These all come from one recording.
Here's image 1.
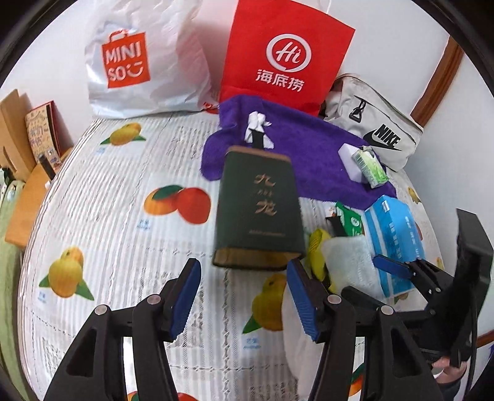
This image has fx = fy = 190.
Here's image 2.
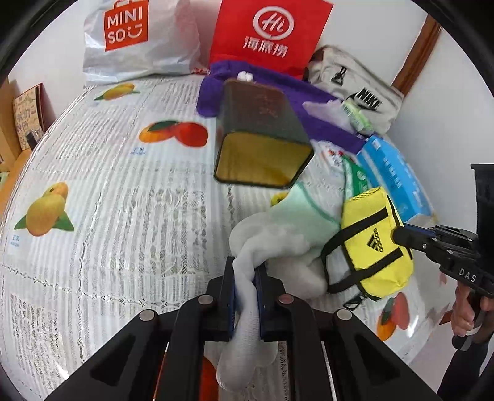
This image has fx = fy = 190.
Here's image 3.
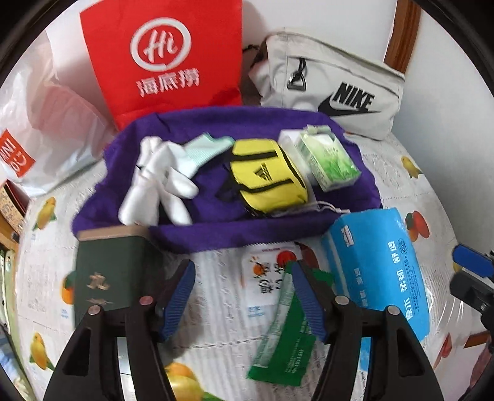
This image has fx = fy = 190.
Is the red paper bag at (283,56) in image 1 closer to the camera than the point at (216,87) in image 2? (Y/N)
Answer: N
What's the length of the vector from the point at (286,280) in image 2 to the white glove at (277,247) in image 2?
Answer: 0.028 m
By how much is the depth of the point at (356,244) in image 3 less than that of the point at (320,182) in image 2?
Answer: 0.077 m
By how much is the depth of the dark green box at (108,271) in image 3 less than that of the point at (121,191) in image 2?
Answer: 0.030 m
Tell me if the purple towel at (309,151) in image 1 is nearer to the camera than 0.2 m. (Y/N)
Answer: N
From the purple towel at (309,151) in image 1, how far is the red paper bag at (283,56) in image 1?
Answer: 0.199 m
